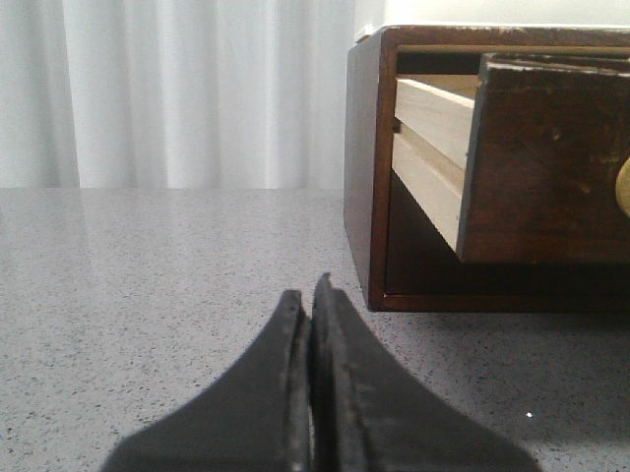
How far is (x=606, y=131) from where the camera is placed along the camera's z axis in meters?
0.179

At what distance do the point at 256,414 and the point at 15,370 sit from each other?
1.030ft

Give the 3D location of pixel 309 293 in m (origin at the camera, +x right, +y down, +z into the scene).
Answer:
(-0.005, 0.068, 0.413)

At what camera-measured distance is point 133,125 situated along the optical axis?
76.9 cm

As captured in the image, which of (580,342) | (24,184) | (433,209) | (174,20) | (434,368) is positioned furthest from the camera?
(24,184)

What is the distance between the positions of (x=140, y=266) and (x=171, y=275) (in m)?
0.043

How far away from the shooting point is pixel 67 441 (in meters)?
0.246

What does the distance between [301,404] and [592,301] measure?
0.378 meters

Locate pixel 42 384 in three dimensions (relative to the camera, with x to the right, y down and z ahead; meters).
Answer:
(-0.163, 0.102, 0.291)

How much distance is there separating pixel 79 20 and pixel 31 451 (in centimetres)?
66.0

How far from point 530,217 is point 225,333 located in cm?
23.2

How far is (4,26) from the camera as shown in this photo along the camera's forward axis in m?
0.728

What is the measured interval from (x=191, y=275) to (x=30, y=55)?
532mm

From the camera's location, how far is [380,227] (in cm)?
36.4

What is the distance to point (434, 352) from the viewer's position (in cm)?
32.7

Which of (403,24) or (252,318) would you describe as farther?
(252,318)

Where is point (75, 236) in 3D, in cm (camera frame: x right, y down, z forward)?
(-27.8, 2.6, 56.3)

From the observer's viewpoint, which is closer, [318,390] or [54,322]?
[318,390]

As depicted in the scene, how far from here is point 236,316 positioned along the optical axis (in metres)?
0.373

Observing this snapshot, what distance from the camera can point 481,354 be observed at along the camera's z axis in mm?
325

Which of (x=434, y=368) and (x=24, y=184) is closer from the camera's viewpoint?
(x=434, y=368)

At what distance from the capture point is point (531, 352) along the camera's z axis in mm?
328

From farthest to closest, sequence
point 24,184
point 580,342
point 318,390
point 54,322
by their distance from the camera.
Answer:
point 24,184 > point 54,322 > point 580,342 > point 318,390
